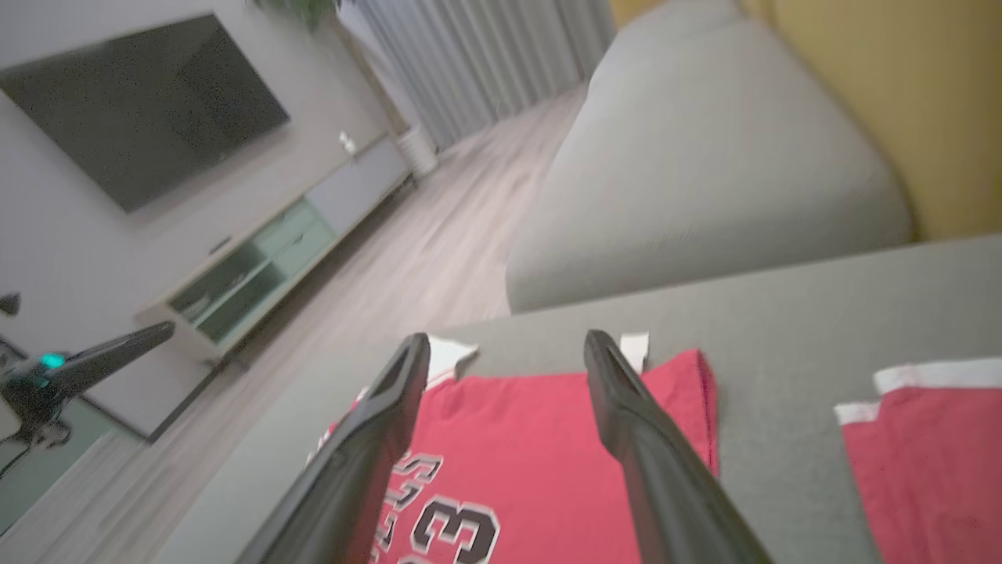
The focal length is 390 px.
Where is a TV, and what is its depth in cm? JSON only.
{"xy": [141, 103], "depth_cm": 191.3}
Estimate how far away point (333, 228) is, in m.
2.486
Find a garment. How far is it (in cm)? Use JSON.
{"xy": [510, 439], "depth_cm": 34.3}
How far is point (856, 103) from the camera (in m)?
0.567
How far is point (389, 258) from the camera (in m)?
2.206
